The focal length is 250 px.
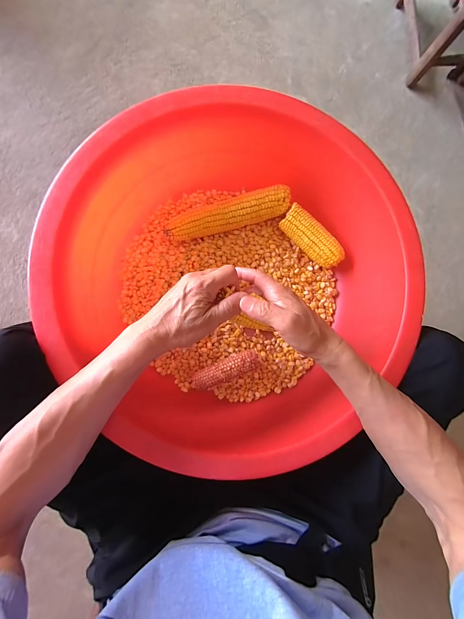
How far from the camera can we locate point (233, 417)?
39.9cm

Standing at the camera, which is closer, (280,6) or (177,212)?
(177,212)

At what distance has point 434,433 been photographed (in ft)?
0.887

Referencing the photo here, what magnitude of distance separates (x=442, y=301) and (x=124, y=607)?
112.5cm

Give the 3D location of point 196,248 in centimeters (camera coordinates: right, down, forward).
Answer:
(-6.4, -11.1, 45.0)

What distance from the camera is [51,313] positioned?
0.302m

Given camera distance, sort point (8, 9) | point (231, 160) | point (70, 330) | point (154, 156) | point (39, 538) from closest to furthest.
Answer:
point (70, 330)
point (154, 156)
point (231, 160)
point (39, 538)
point (8, 9)

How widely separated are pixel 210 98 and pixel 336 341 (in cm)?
36.7

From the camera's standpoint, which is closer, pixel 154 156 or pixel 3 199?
pixel 154 156

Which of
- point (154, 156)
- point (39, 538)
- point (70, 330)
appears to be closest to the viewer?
point (70, 330)

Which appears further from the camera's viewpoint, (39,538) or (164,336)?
(39,538)

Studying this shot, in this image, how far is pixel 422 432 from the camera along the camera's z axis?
0.269 meters

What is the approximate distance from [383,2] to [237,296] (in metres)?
1.411

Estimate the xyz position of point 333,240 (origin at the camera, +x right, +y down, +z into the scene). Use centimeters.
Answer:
(17.5, -11.9, 42.9)

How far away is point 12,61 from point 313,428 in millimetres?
1287

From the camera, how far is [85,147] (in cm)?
32.4

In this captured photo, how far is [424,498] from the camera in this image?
0.930 ft

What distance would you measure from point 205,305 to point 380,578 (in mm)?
1159

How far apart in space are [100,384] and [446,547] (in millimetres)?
400

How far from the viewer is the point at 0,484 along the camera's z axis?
0.715 feet

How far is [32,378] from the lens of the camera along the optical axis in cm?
29.0

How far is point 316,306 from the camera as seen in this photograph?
18.43 inches

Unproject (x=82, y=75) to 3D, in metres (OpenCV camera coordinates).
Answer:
(-0.470, -0.732, 0.777)
